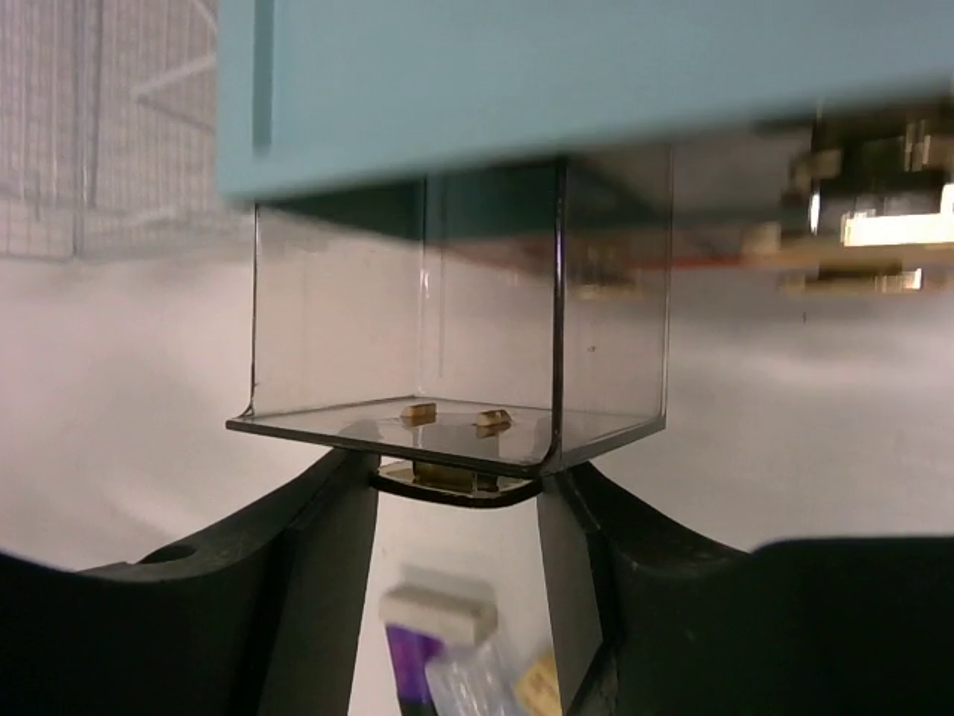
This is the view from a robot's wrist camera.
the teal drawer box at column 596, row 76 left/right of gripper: right
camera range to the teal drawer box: 0.081 m
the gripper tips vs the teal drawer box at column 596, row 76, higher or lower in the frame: lower
